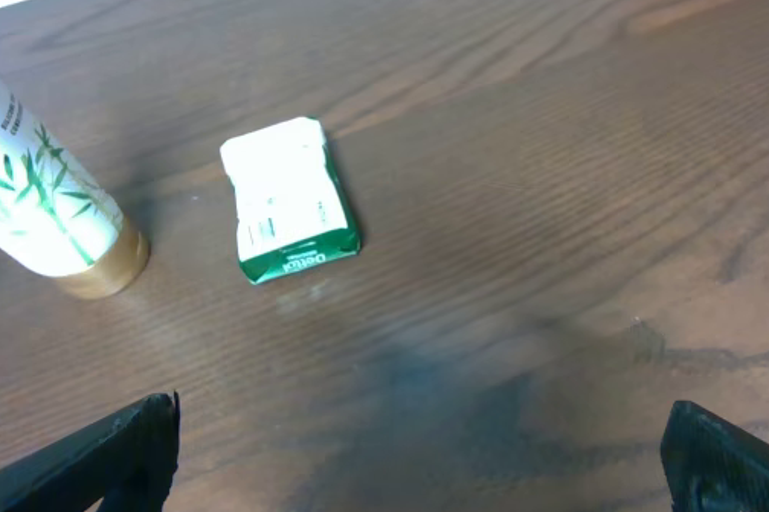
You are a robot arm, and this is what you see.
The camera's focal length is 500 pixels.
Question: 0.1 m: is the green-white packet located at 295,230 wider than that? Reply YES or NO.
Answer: NO

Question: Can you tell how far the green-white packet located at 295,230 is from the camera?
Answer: 0.234 m

